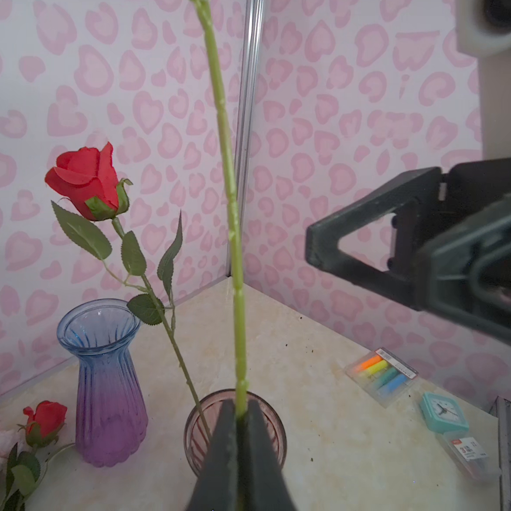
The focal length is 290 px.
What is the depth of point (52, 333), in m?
0.586
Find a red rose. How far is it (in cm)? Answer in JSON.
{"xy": [84, 180], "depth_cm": 22.3}
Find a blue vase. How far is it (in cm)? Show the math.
Position in the image: (109, 386)
Edge pixels: (94, 300), (122, 461)
Span in the image = sqrt((122 - 94)^2 + (461 - 300)^2) = 163 px
Physical span ≈ 23.1 cm
Distance = focal length * physical span / span in the image = 290 * 23.1 / 163 = 41.1 cm
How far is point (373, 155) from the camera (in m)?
0.664
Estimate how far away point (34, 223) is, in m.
0.507
